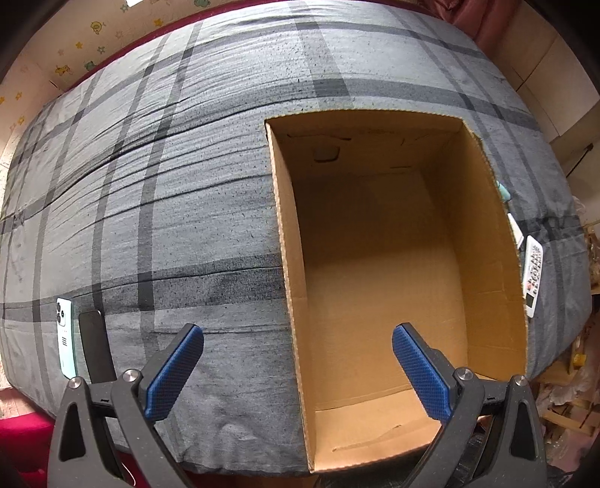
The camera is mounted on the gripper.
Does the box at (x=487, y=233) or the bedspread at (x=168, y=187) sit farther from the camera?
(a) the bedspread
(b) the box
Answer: a
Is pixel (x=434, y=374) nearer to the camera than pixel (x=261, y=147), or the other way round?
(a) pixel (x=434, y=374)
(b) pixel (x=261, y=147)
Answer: a
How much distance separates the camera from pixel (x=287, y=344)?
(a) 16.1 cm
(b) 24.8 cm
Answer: b
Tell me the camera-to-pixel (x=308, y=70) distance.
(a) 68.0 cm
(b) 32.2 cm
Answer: b
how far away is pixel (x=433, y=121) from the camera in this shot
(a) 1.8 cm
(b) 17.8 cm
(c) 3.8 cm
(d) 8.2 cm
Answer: b
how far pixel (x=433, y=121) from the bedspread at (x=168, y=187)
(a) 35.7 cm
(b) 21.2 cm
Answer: a
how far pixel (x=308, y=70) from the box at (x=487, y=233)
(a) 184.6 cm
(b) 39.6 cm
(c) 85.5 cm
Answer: b
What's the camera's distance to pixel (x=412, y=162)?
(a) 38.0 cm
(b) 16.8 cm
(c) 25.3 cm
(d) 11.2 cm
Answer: c
